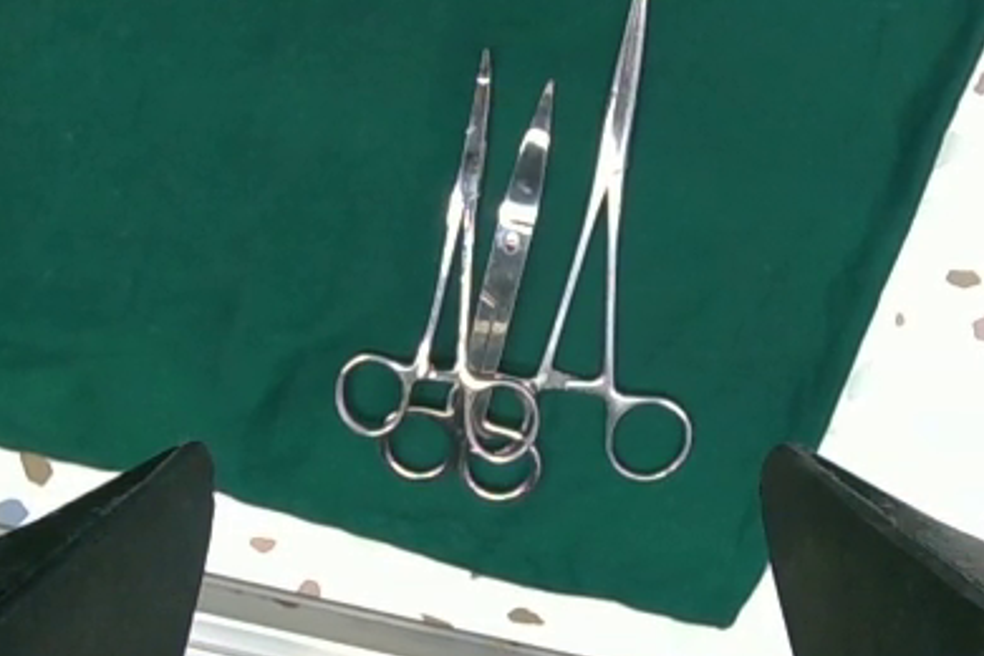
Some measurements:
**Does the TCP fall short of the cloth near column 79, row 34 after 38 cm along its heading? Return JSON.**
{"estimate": false}

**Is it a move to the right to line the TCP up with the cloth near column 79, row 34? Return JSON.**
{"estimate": false}

